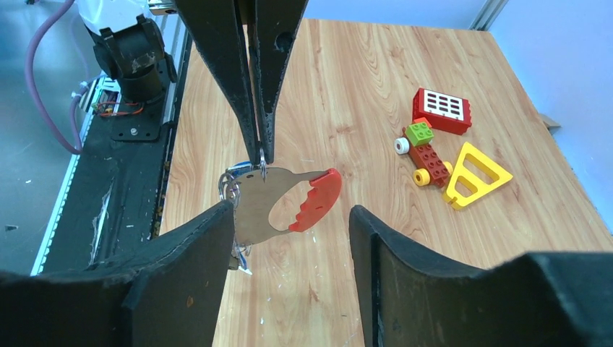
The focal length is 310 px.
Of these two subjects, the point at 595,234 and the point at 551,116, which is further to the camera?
the point at 551,116

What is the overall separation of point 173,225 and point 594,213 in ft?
2.242

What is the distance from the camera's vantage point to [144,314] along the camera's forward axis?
6.5 centimetres

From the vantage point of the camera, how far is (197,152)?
0.491 meters

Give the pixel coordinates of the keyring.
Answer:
(229,190)

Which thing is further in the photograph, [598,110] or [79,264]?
[598,110]

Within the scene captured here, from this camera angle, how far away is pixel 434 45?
71.4 cm

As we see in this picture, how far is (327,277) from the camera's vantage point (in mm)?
415

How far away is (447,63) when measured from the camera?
686 millimetres

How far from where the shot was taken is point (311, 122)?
1.806 ft

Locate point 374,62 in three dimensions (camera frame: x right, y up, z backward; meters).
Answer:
(0.152, 0.232, -0.657)

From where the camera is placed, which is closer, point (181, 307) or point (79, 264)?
point (181, 307)

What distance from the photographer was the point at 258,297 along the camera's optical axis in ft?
1.286

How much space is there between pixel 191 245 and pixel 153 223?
384 millimetres

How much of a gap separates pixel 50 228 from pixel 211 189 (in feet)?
0.684

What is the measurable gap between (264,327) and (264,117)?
31.1 centimetres

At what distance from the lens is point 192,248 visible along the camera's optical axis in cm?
9.4

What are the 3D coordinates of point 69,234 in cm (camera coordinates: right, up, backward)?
(-30.5, -8.2, -40.0)
